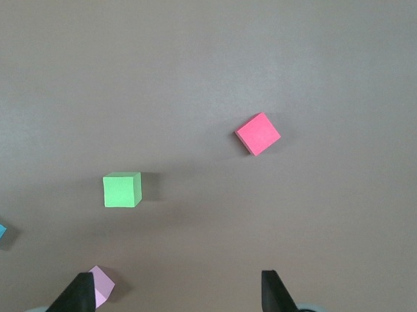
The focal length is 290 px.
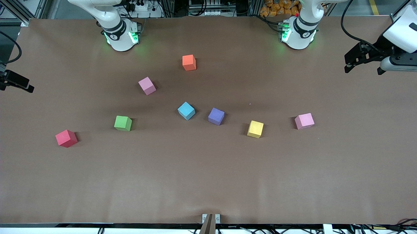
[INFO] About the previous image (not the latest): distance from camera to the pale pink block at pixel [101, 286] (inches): 23.3
